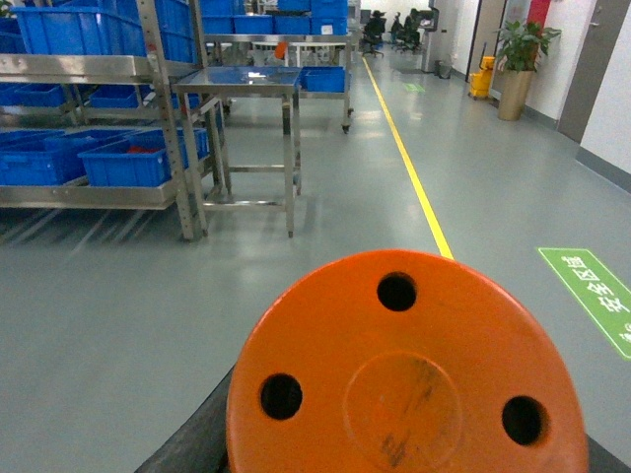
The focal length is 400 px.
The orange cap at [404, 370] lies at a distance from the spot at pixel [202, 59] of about 250.4 centimeters.
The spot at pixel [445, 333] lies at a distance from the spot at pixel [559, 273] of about 214.8 centimeters.
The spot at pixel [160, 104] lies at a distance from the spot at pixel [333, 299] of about 190.1 centimeters.
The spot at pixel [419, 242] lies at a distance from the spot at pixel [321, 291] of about 213.9 centimeters.
